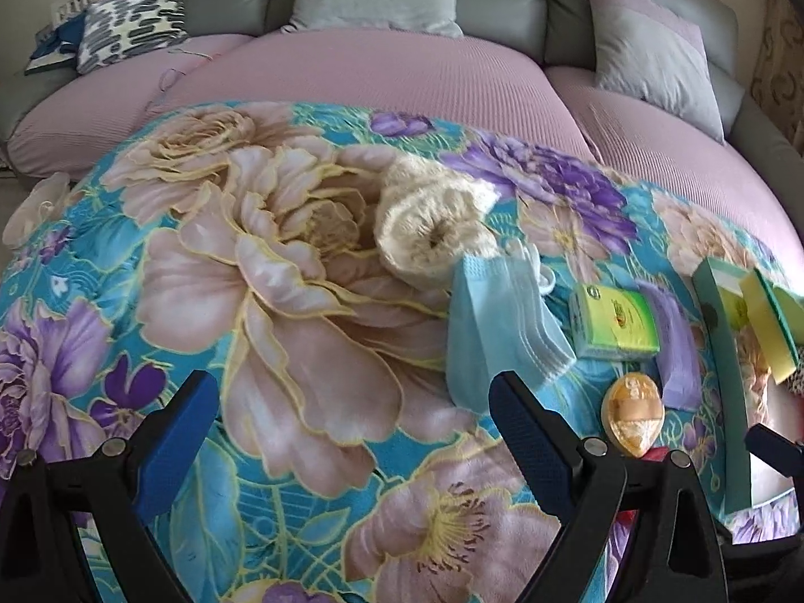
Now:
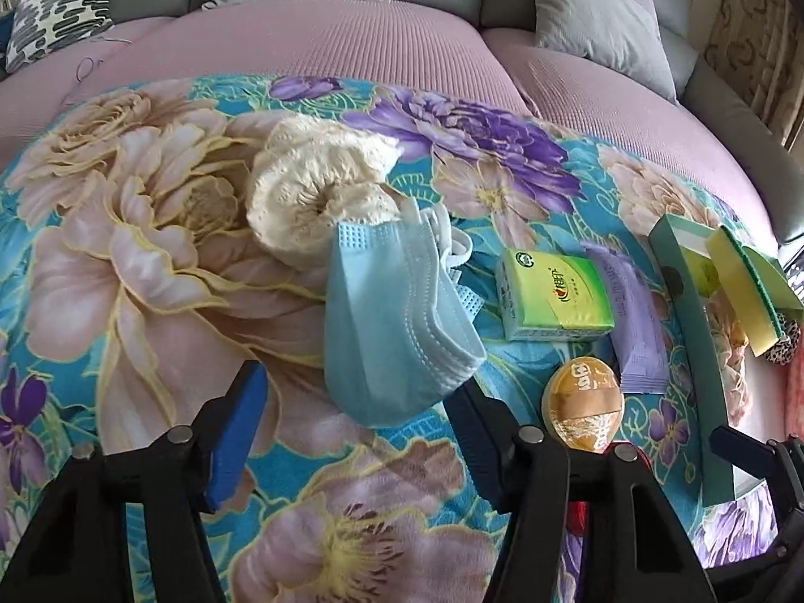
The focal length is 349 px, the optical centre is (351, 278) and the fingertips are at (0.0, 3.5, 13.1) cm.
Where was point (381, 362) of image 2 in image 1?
[501, 363]
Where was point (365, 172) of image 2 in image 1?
[471, 211]
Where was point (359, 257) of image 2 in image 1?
[479, 283]
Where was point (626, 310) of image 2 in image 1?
[670, 338]
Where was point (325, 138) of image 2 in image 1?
[446, 182]
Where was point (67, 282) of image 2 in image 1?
[187, 281]
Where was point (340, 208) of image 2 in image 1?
[457, 241]
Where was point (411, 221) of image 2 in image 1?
[517, 257]
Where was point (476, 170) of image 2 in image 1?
[552, 213]
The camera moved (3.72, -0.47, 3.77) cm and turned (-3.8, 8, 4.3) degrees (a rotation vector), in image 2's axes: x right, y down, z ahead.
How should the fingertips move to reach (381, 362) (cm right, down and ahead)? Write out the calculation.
Same point in image 1: (501, 363)
Lens distortion: too large to triangulate
Depth by eye ≈ 11.3 cm
Right of the camera = (x − centre x) × depth ÷ focal length = (381 − 351) × 11.3 ÷ 349 = 1.0 cm
Down from the camera = (y − centre y) × depth ÷ focal length = (362 − 278) × 11.3 ÷ 349 = 2.7 cm
Offset = (right, down, depth) − fingertips = (1.0, 2.7, 11.3) − (0.0, 3.5, 13.1) = (1.0, -0.8, -1.8) cm
Between the fingers? maybe
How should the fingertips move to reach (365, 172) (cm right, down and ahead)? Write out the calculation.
Same point in image 1: (471, 211)
Lens distortion: too large to triangulate
Depth by eye ≈ 18.5 cm
Right of the camera ≈ 0.8 cm
Down from the camera ≈ -5.8 cm
Offset = (right, down, depth) − fingertips = (0.8, -5.8, 18.5) − (0.0, 3.5, 13.1) = (0.8, -9.3, 5.4) cm
Between the fingers? no
